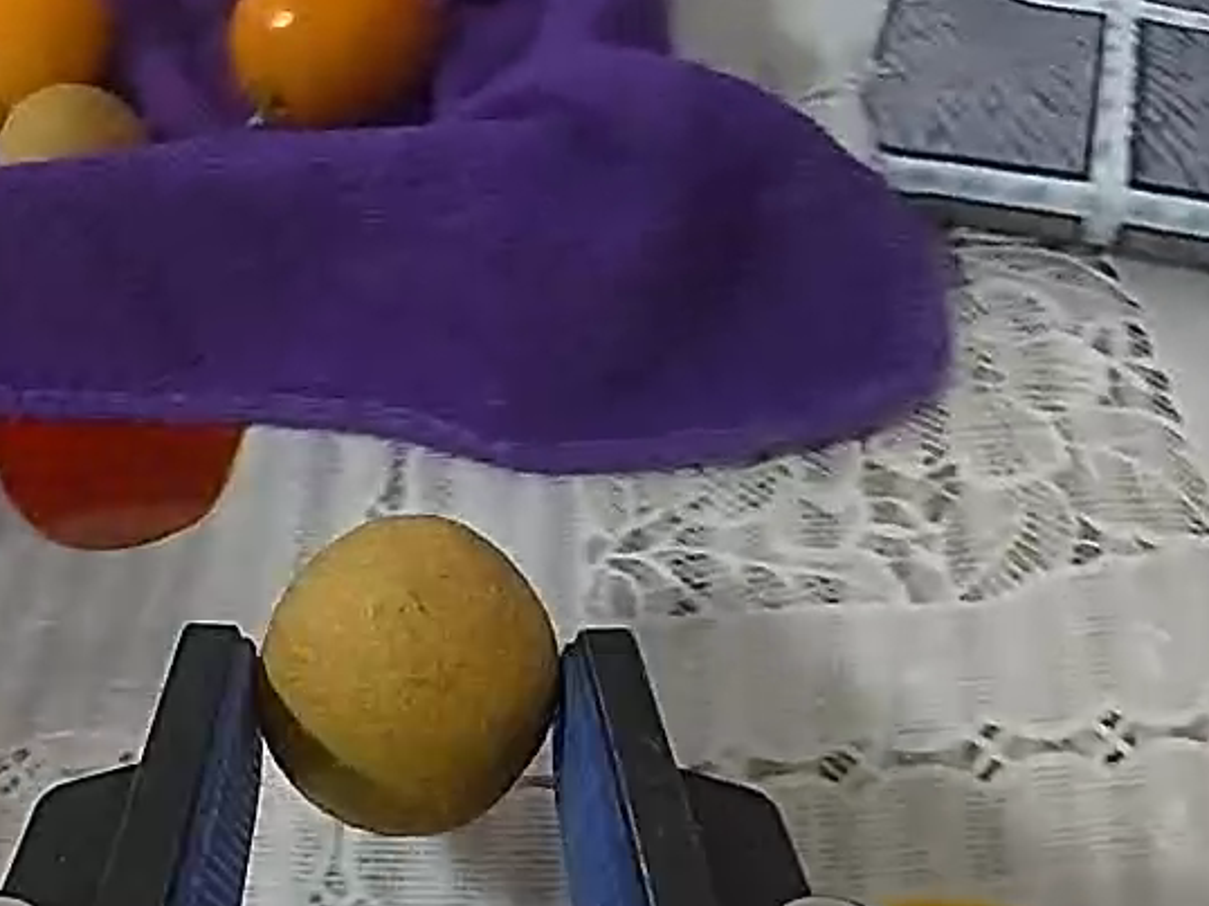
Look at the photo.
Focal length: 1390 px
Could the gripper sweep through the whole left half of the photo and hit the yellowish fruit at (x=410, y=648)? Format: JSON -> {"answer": "yes"}
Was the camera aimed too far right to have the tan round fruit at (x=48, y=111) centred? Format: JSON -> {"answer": "yes"}
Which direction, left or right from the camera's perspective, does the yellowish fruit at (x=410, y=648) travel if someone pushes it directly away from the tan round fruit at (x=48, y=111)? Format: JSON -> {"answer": "right"}
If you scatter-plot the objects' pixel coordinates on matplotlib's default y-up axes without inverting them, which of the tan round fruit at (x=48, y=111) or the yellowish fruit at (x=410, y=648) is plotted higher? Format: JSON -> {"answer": "the yellowish fruit"}
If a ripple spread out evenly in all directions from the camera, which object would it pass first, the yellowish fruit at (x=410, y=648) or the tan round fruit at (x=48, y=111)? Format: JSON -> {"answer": "the yellowish fruit"}
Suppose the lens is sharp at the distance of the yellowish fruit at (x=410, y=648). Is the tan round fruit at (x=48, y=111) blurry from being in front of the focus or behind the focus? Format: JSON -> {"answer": "behind the focus"}
